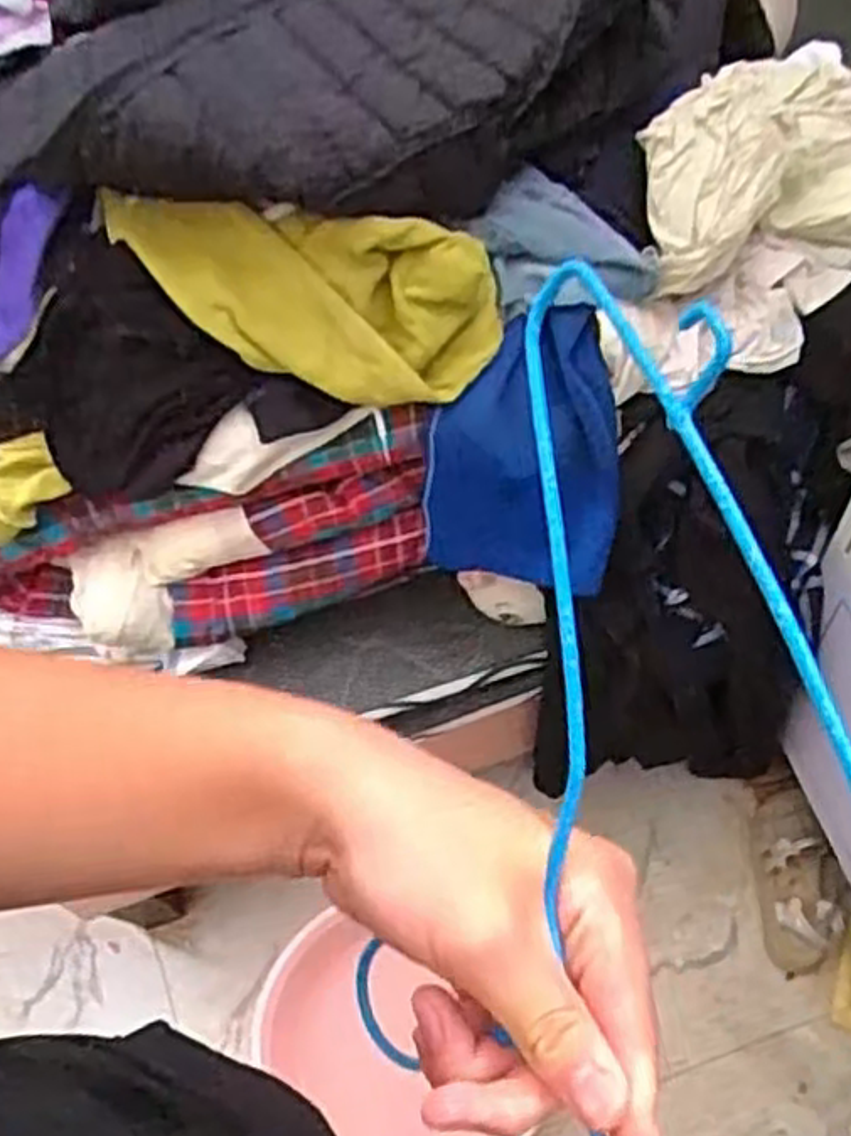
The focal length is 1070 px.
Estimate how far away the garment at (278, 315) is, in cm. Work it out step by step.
Edges: (109, 240), (493, 272)
True span ≈ 33.4 cm
Span in pixels = sqrt((493 - 109)^2 + (272 - 240)^2) = 385 px
Distance from the camera = focal length * true span / span in pixels = 1070 * 33.4 / 385 = 92.8 cm
